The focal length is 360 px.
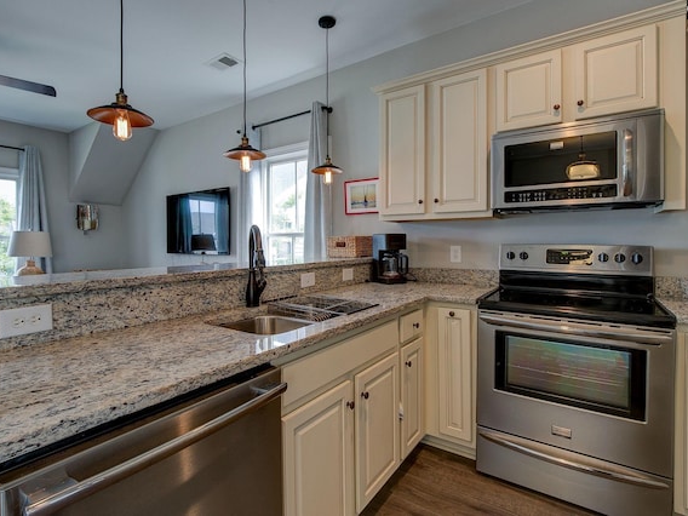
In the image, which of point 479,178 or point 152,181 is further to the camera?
point 152,181

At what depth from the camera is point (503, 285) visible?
2369 mm

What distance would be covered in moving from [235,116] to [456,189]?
9.61 feet

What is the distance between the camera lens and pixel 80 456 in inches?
27.3

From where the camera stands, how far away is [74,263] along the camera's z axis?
17.2ft

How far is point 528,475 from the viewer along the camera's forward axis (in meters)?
1.85

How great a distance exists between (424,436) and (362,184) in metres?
1.96

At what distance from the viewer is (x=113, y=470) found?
2.35ft

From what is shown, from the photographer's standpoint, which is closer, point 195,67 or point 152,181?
point 195,67

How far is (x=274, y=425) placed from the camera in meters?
1.13

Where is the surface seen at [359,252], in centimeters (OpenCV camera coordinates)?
(11, -4, 278)

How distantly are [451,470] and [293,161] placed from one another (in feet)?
9.81

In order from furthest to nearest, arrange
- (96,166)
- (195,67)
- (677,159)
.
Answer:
(96,166)
(195,67)
(677,159)

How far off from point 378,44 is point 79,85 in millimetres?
3081

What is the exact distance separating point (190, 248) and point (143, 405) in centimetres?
410

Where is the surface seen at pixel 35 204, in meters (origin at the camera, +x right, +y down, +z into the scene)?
(-4.11, -0.72, 4.74)

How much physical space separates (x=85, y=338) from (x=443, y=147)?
7.12 ft

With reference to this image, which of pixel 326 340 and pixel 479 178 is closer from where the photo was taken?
pixel 326 340

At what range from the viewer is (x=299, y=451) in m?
1.25

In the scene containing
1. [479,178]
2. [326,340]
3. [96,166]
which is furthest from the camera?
[96,166]

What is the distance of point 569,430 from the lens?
1.75 meters

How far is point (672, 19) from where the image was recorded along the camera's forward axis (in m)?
1.75

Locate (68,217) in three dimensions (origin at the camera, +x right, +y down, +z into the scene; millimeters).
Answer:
(-3994, -590, 5167)
